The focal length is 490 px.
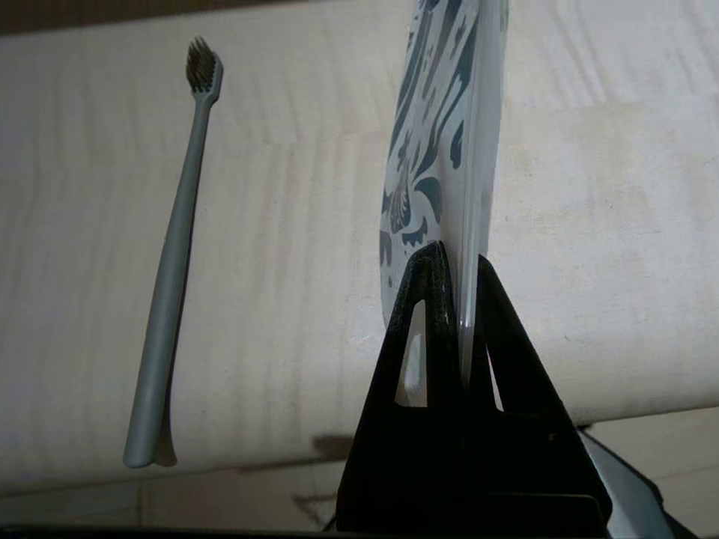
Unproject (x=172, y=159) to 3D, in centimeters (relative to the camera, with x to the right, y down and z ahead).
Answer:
(-8.1, -4.8, 22.1)

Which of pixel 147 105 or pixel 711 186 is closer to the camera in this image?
pixel 711 186

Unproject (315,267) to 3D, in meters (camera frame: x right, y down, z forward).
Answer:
(-0.017, -0.001, 0.201)

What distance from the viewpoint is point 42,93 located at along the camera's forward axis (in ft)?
0.787

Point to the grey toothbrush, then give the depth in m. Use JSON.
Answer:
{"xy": [171, 277], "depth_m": 0.201}

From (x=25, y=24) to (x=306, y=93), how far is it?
148 mm

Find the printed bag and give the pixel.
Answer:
[442, 126]

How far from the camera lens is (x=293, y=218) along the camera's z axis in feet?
0.680

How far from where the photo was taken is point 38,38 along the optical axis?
0.250 metres

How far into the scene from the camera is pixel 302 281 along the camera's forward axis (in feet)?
0.655

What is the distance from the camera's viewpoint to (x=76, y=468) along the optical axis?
0.200 m

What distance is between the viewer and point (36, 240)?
21.7cm

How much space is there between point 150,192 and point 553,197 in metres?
0.171

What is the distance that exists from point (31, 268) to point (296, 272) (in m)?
0.111

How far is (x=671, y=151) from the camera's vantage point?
0.198 m

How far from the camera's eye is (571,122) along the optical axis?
207 millimetres

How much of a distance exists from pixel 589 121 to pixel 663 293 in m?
0.081

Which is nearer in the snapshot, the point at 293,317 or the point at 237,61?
the point at 293,317

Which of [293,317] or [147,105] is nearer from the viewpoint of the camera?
[293,317]
